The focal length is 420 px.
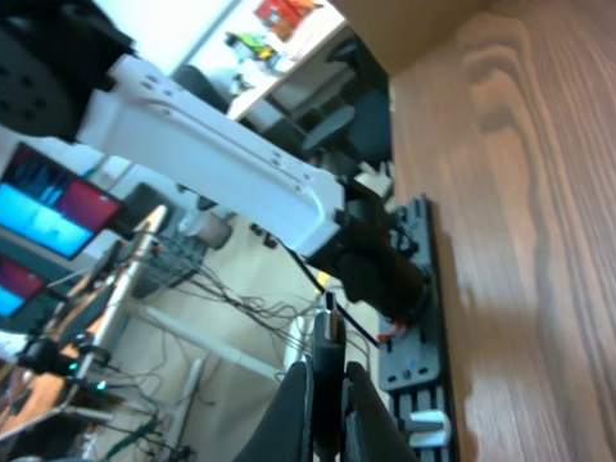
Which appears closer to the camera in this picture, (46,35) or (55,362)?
(46,35)

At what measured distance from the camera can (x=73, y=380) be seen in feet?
3.82

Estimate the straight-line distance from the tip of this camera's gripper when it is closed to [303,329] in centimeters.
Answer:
181.8

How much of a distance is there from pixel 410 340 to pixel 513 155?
0.25 metres

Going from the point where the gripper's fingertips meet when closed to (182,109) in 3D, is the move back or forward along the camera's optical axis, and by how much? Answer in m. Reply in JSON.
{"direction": "forward", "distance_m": 0.198}

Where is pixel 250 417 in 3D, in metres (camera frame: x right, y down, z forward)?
(-0.239, 0.789, 1.767)

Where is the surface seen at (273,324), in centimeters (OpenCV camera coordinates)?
(-16.4, 45.7, 205.7)

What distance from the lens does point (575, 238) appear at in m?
0.36

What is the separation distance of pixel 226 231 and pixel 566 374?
3022 mm

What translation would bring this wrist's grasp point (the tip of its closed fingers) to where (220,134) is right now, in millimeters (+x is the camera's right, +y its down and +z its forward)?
(-68, -104, 208)

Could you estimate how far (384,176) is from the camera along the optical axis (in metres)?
1.66

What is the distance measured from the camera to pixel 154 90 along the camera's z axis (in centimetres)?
28.6

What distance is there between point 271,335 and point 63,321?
0.89 meters

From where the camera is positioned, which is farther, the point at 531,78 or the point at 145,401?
the point at 145,401

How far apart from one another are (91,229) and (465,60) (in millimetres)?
1410

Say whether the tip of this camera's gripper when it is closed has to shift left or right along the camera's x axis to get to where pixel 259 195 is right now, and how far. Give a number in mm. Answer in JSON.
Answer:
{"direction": "left", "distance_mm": 41}

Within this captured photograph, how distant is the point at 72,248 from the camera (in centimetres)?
162.6

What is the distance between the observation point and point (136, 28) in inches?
90.24

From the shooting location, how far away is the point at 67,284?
6.447ft

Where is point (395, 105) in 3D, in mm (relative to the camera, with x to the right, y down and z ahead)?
(160, -226, 744)

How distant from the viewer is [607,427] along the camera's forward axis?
10.64 inches

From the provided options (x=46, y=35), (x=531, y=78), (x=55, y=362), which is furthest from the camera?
(x=55, y=362)

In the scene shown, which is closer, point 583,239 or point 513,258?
point 583,239

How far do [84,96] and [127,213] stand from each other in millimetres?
1420

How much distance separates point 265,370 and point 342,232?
1.52 meters

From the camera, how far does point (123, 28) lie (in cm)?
229.7

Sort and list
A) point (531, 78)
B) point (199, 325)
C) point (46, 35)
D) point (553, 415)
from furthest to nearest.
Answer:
point (199, 325), point (531, 78), point (553, 415), point (46, 35)
